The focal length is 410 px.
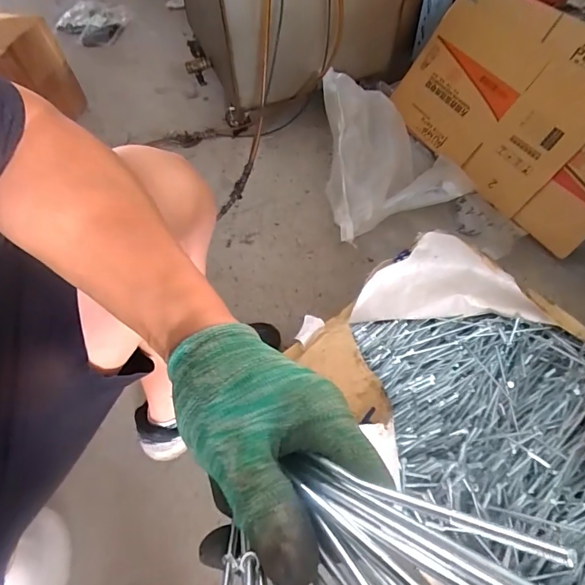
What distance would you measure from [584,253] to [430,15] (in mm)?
818

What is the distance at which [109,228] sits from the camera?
0.267 m

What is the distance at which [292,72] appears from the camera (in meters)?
0.979

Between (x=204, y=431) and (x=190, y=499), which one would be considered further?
(x=190, y=499)

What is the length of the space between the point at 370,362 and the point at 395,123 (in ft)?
2.107

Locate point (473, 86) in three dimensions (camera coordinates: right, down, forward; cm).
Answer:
(44.9, -50.8, 96.4)

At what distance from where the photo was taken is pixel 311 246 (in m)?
0.933

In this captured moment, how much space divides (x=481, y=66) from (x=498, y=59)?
0.041 m

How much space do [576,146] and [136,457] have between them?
3.413 feet

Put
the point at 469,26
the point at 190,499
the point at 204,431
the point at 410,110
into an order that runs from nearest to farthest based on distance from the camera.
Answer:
the point at 204,431 → the point at 190,499 → the point at 469,26 → the point at 410,110

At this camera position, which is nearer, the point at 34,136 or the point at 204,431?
the point at 204,431

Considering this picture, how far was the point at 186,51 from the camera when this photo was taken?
4.384 feet

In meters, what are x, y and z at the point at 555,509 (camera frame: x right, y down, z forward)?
(0.349, 0.283, 0.571)

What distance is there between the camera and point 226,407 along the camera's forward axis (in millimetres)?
201

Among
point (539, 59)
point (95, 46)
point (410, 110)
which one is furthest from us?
point (95, 46)

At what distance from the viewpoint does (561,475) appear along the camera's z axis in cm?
57.9

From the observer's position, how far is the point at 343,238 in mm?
844

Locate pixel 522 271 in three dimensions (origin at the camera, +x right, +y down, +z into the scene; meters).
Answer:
(0.483, -0.048, 0.856)

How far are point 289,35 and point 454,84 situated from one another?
43.2 cm

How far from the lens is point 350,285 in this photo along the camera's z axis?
927 millimetres

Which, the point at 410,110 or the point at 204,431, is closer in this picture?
the point at 204,431

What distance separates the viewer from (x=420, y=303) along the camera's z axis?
69.3 centimetres

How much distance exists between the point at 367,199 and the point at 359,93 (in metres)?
0.374
